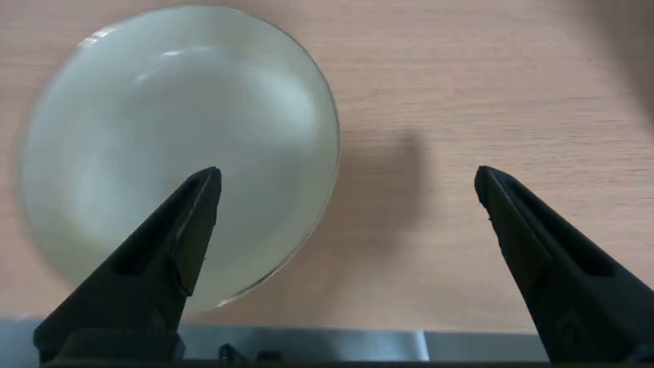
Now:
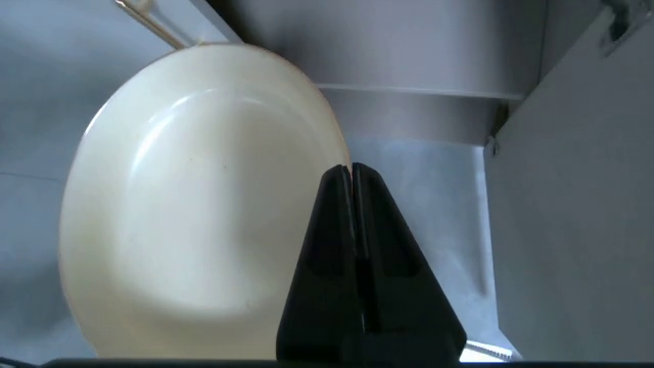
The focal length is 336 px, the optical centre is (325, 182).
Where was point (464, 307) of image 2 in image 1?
out of view
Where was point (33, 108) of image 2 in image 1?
out of view
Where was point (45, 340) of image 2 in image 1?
out of view
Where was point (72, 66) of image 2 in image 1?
out of view
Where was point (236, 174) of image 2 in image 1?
out of view
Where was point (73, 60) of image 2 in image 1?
out of view
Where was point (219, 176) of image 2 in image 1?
out of view
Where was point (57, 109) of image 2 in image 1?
out of view
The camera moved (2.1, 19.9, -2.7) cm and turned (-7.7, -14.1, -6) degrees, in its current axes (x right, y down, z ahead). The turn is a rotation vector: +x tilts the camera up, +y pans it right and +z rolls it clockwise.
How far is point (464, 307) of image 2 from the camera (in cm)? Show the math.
Match in image 1: out of view, so can't triangulate
Estimated depth: about 83.9 cm
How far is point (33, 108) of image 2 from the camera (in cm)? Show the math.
Match in image 1: out of view, so can't triangulate
Estimated depth: about 60.2 cm
